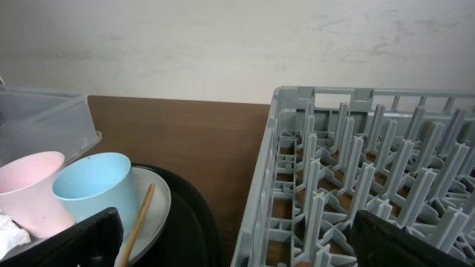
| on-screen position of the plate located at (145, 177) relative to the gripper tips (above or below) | above |
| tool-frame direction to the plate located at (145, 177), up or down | down |
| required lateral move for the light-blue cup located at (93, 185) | left |
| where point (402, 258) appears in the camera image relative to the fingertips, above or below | below |
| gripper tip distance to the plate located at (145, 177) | 30.0 cm |
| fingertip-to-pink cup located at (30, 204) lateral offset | left: 21.4 cm |
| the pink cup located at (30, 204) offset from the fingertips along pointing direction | 12.2 cm |
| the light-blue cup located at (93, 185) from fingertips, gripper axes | left: 16.7 cm, down: 10.0 cm and forward: 15.6 cm |
